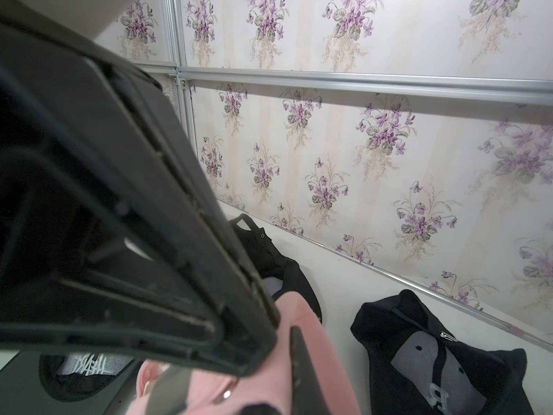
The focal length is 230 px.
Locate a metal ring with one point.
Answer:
(225, 393)

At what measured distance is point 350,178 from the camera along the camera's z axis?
1.896 ft

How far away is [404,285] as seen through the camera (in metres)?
0.52

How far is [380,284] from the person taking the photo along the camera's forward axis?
52.3cm

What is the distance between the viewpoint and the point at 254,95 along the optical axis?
2.163 feet

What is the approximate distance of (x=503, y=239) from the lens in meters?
0.44

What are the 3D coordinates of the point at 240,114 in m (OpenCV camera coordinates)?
(-0.110, -0.263, 0.712)

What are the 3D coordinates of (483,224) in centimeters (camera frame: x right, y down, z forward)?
(41.0, 3.2, 45.1)

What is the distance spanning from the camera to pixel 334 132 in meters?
0.57

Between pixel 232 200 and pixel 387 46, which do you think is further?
pixel 232 200

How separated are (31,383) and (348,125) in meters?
0.68

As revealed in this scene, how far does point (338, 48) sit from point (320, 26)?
2.48 inches

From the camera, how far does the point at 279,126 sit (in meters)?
0.65

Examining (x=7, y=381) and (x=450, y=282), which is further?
(x=450, y=282)

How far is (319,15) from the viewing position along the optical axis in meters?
0.50

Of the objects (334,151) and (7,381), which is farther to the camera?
(334,151)

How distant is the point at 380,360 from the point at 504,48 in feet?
1.62

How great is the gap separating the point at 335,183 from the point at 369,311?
31.2cm
